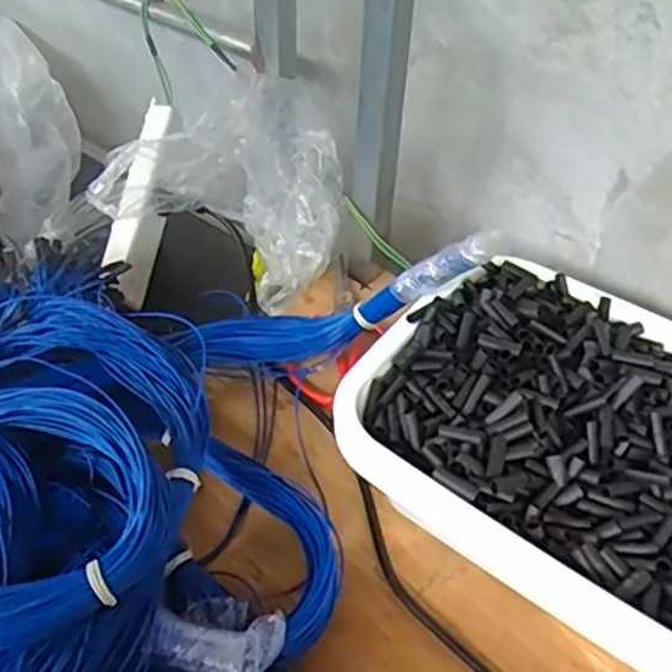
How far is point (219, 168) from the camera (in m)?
0.573
